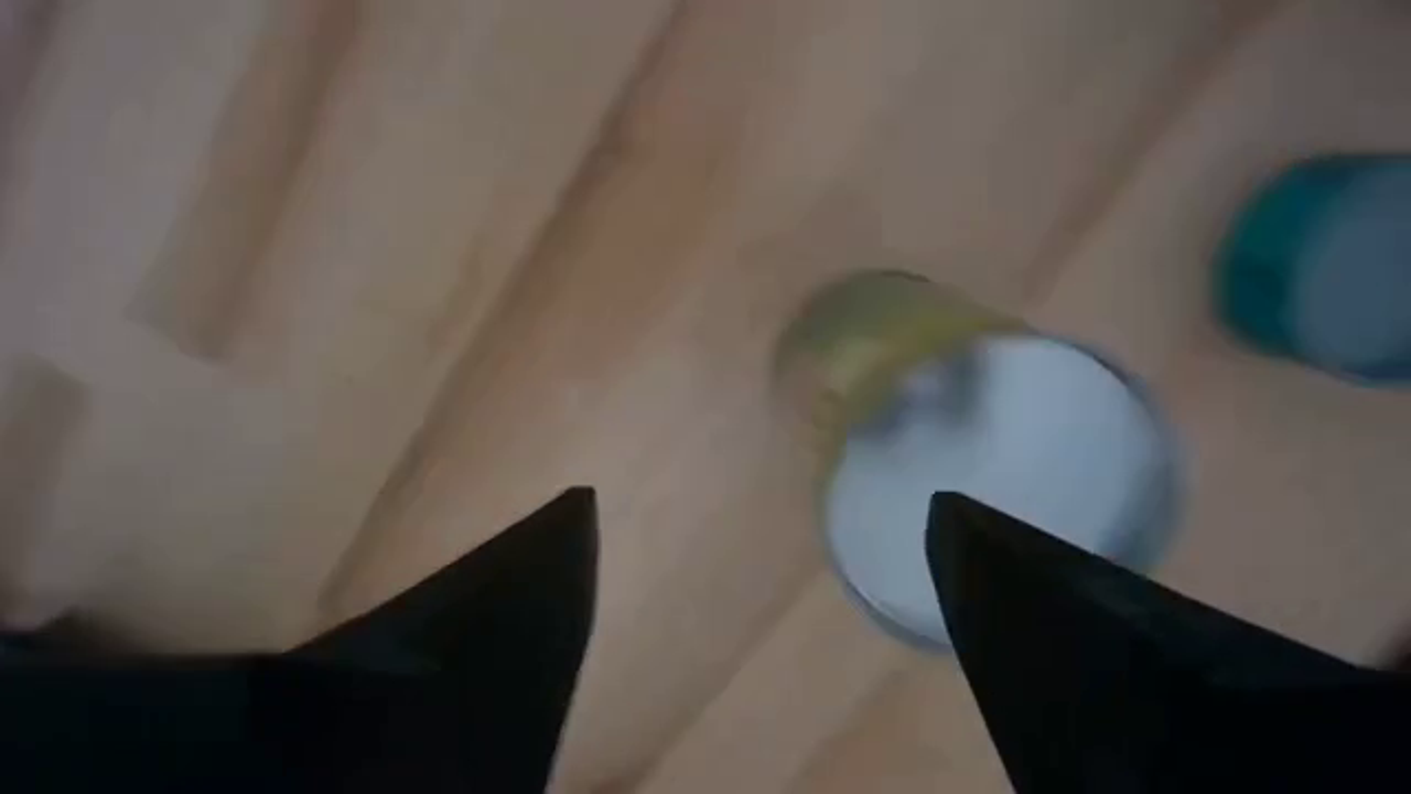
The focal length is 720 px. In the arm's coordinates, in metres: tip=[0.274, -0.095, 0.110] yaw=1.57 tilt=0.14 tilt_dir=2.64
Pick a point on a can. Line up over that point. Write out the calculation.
Can: pixel (942, 400)
Going straight down, the gripper lands at: (718, 375)
Gap right in the image ≈ 0.034 m
Gap up in the image ≈ 0.014 m, ignoring height (the point only appears below the landing spot because of the viewpoint)
Image right, in the arm's axes = (cos(yaw), sin(yaw)) = (cos(1.57), sin(1.57)) = (0.001, 1.000)
Image up, in the arm's axes = (-sin(yaw), cos(yaw)) = (-1.000, 0.001)
Move = gap right × image right + gap up × image up = 0.034 × (0.001, 1.000) + 0.014 × (-1.000, 0.001) = (-0.014, 0.034) m
Target = tip + move = (0.274, -0.095) + (-0.014, 0.034) = (0.260, -0.061) m
Length of the move = √((-0.014)² + 0.034²) = 0.037 m
Lined up before moving (within 0.02 m)? 0.037 ≥ 0.02, so no
